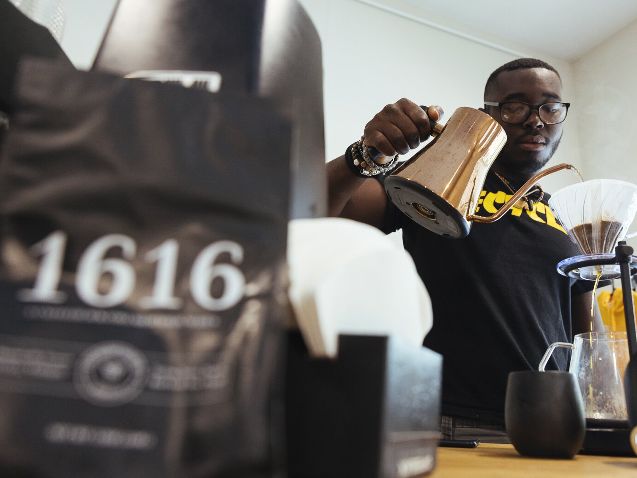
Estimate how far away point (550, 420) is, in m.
0.49
